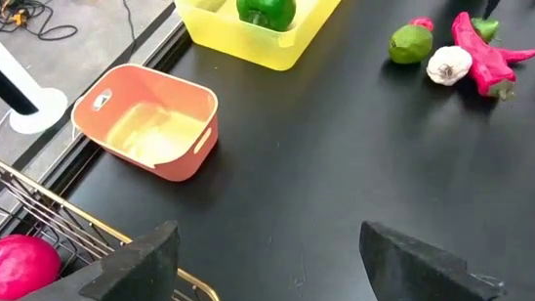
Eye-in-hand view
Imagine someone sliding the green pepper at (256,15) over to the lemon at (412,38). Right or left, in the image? Right.
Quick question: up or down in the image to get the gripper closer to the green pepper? Up.
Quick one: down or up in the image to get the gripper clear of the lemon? Down.
